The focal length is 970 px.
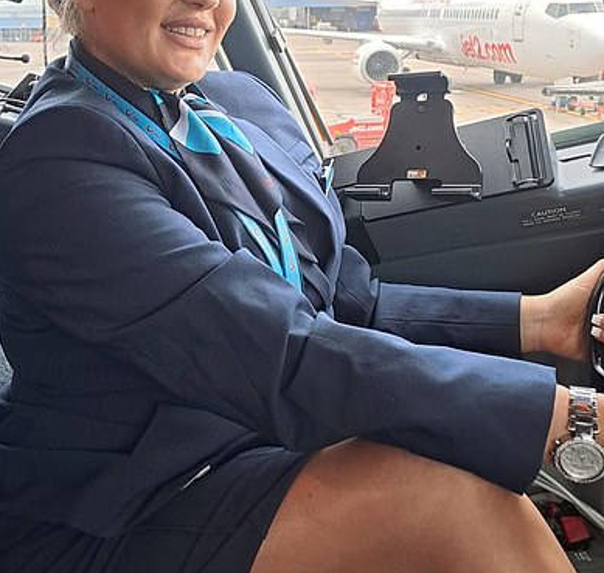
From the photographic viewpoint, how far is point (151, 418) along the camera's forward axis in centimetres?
108

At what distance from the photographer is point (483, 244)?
195 cm

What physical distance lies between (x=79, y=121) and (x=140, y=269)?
20 cm

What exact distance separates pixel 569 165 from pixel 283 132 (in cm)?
72

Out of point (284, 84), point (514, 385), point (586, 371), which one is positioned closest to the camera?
point (514, 385)

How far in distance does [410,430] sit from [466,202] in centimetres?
102

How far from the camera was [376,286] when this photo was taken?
1.58 metres

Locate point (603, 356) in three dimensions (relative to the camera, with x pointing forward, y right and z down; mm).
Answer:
(1442, 433, 100)

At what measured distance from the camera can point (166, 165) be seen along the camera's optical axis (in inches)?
44.4

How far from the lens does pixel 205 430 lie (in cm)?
107

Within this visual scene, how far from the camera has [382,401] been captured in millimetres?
983

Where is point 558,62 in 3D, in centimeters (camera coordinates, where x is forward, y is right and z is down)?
(226, 59, -52)

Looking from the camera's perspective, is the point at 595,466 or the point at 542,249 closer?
the point at 595,466

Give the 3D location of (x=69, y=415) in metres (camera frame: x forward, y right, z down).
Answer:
(1.11, -0.27, 0.15)

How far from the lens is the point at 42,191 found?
3.42 feet

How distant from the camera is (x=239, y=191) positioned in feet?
4.05

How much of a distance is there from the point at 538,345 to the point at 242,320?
2.24ft

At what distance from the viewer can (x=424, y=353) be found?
3.34 ft

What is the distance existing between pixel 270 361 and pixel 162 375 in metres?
0.12

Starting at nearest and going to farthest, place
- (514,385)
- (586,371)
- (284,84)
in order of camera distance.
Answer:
(514,385)
(586,371)
(284,84)

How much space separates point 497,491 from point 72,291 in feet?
1.61

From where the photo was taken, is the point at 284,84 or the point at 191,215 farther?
the point at 284,84

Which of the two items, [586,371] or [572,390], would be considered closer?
[572,390]
